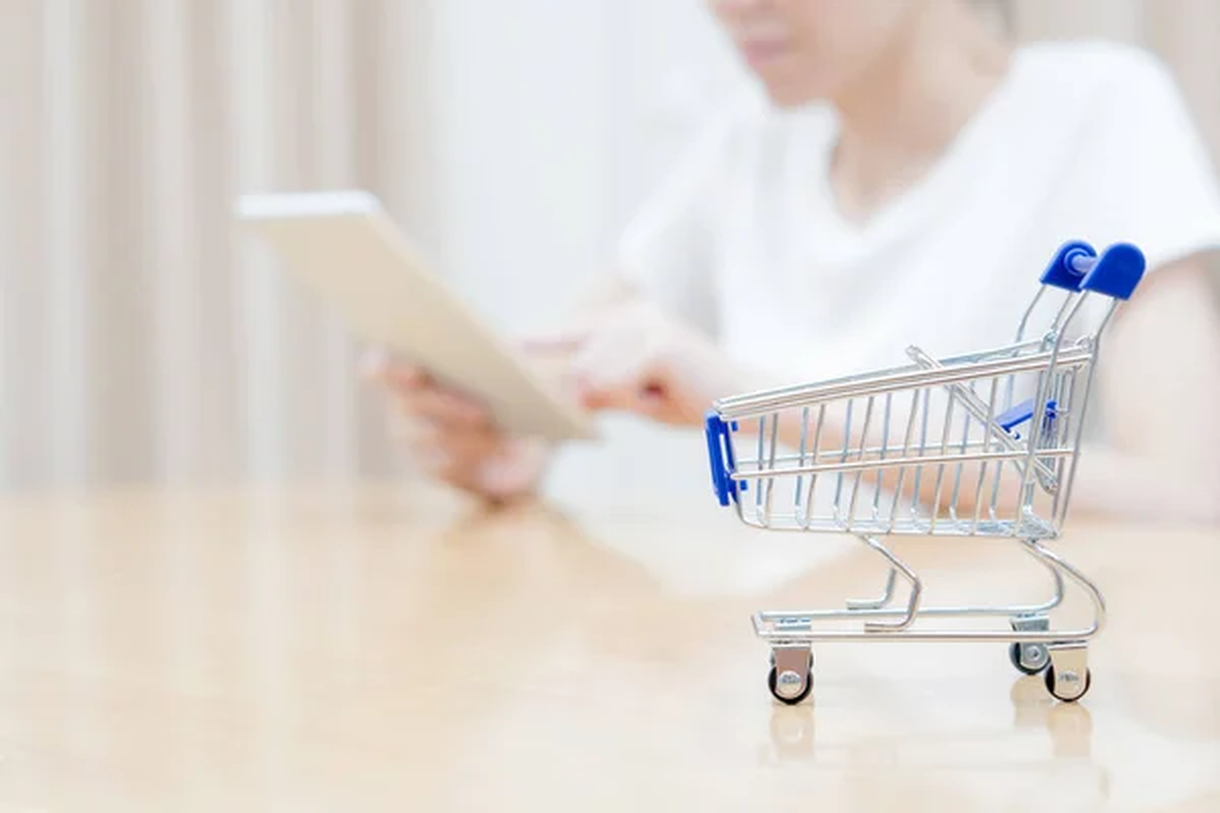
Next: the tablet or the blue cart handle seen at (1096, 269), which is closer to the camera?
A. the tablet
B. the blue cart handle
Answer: B
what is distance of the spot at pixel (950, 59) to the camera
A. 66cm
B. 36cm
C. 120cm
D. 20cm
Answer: C
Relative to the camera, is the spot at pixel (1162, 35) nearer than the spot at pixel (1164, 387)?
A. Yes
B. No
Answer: B
